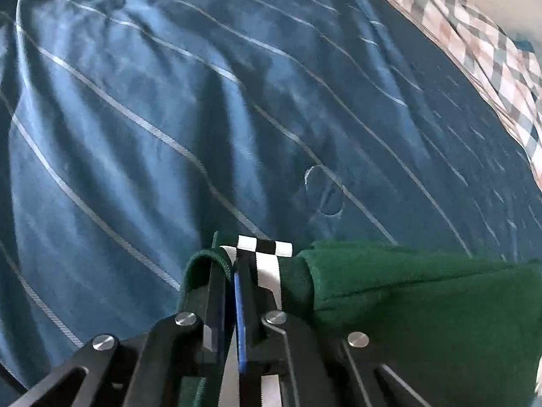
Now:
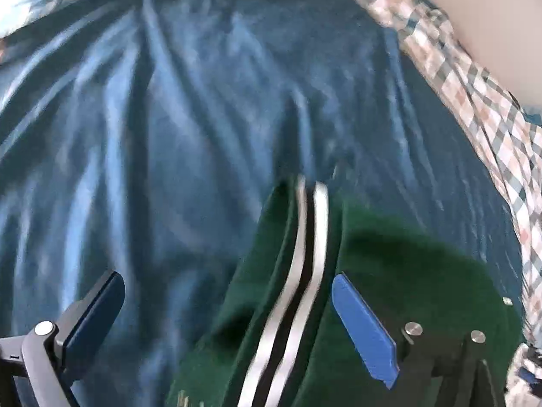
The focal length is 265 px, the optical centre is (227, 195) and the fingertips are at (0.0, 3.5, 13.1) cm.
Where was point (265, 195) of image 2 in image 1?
[184, 258]
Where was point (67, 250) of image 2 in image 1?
out of view
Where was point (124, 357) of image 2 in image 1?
out of view
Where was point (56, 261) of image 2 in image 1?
out of view
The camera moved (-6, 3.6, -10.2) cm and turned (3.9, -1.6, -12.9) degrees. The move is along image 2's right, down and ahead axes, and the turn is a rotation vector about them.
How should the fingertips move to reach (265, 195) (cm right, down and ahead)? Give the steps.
Match in image 1: (184, 258)
Lens distortion: small
With the camera's turn undone = (184, 258) rotated by (-3.9, 1.6, 12.9) degrees = (176, 266)
Disparity in x = 176 − 265 = -89 px
Pixels from centre = 176 − 227 = -51 px
Depth = (focal length × move right − pixels from centre × move ahead) ÷ disparity = (265 × (-6) − (-51) × (-10.2)) ÷ (-89) = (-1590 − 520.2) ÷ (-89) = -2110.2 ÷ (-89) = 23.7 cm
Right of the camera = (x − centre x) × depth ÷ focal length = (265 − 227) × 23.7 ÷ 265 = 3.4 cm
Down from the camera = (y − centre y) × depth ÷ focal length = (195 − 195) × 23.7 ÷ 265 = 0.0 cm
From the fingertips = (right, down, depth) − fingertips = (3.4, 0.0, 23.7) − (0.0, 3.5, 13.1) = (3.4, -3.5, 10.6) cm
Would closing now pinch that exact spot? no
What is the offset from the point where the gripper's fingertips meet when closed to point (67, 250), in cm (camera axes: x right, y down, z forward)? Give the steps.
Match in image 1: out of view, so can't triangulate
Estimated depth ≈ 18.0 cm
Right of the camera ≈ -12.7 cm
Down from the camera ≈ 4.4 cm
From the fingertips = (right, down, depth) − fingertips = (-12.7, 4.4, 18.0) − (0.0, 3.5, 13.1) = (-12.7, 0.9, 4.9) cm
Would closing now pinch that exact spot? no
